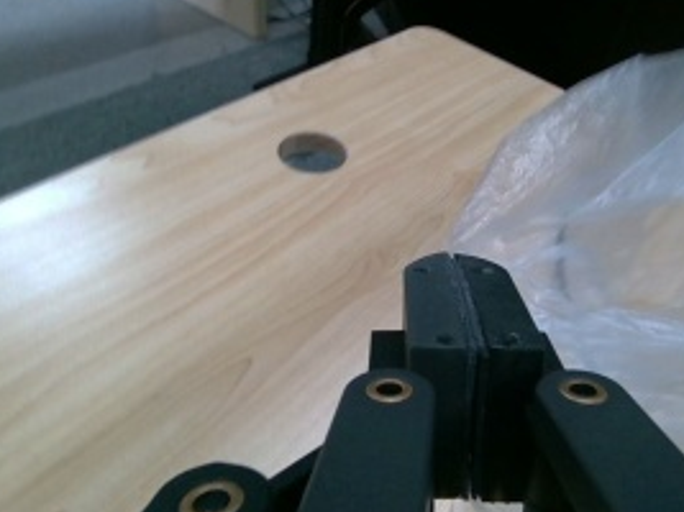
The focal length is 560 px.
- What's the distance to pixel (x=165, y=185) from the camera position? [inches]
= 14.6
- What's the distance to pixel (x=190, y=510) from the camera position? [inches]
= 2.2
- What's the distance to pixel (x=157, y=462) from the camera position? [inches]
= 9.6
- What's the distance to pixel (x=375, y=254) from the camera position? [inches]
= 13.4
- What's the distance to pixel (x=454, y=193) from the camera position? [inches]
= 15.2
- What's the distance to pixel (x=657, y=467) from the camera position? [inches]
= 2.1
